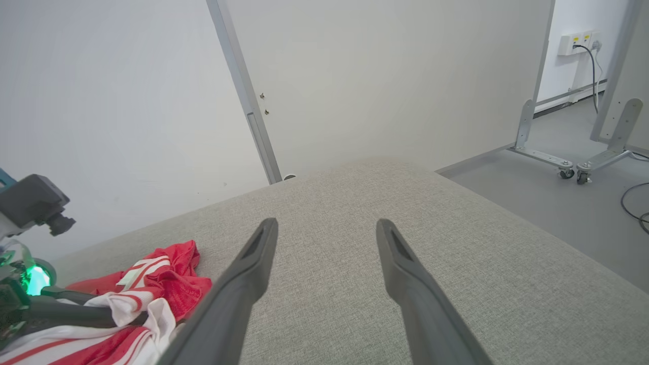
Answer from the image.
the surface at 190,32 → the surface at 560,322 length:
25.0 inches
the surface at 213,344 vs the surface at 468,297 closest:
The surface at 213,344
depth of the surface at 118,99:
17.8 inches
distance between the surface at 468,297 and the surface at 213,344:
8.4 inches
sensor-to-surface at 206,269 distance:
10.6 inches
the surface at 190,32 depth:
17.9 inches
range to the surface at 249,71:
21.1 inches
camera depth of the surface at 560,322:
6.9 inches
